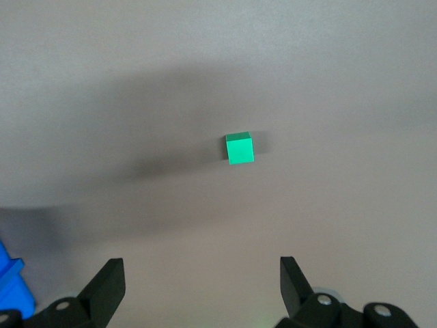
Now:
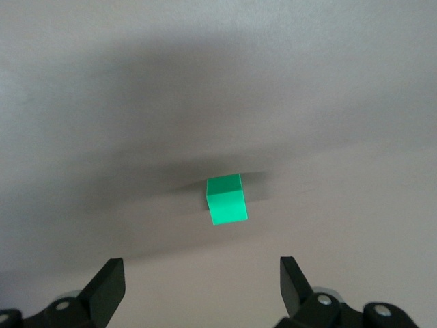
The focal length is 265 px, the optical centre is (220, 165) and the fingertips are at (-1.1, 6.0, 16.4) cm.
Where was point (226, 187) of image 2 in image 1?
[239, 137]
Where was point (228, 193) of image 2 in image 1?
[241, 140]
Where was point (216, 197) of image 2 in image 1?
[233, 143]
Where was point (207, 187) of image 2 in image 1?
[226, 137]
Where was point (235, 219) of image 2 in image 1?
[245, 161]
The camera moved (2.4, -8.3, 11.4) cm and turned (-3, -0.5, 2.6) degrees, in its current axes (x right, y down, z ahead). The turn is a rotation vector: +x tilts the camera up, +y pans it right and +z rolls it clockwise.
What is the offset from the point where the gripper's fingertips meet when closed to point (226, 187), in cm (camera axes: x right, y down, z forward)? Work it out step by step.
In image 1: (239, 137)
Lens distortion: small
Corrected for the turn = (239, 137) rotated by (3, 0.5, -2.6) degrees = (240, 122)
Parallax in y = 122 - 187 = -65 px
Pixels from centre = 122 - 165 = -43 px
Depth = (focal length · move down - pixels from centre · move ahead) / parallax = (265 · (-8.3) - (-43) · 11.4) / (-65) = (-2199.5 - (-490.2)) / (-65) = -1709.3 / (-65) = 26.3 cm
Right of the camera = (x - centre x) · depth / focal length = (226 - 220) · 26.3 / 265 = 0.6 cm
Down from the camera = (y - centre y) · depth / focal length = (187 - 165) · 26.3 / 265 = 2.2 cm
Offset = (right, down, depth) - fingertips = (0.6, 2.2, 26.3) - (-1.1, 6.0, 16.4) = (1.7, -3.8, 9.9) cm
Would closing now pinch that exact spot? no
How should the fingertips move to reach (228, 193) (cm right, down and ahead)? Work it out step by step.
In image 1: (241, 140)
Lens distortion: small
Corrected for the turn = (241, 140) rotated by (3, 0.5, -2.6) degrees = (242, 125)
Parallax in y = 125 - 193 = -68 px
Pixels from centre = 125 - 165 = -40 px
Depth = (focal length · move down - pixels from centre · move ahead) / parallax = (265 · (-8.3) - (-40) · 11.4) / (-68) = (-2199.5 - (-456)) / (-68) = -1743.5 / (-68) = 25.6 cm
Right of the camera = (x - centre x) · depth / focal length = (228 - 220) · 25.6 / 265 = 0.8 cm
Down from the camera = (y - centre y) · depth / focal length = (193 - 165) · 25.6 / 265 = 2.7 cm
Offset = (right, down, depth) - fingertips = (0.8, 2.7, 25.6) - (-1.1, 6.0, 16.4) = (1.9, -3.3, 9.2) cm
Would closing now pinch that exact spot? no
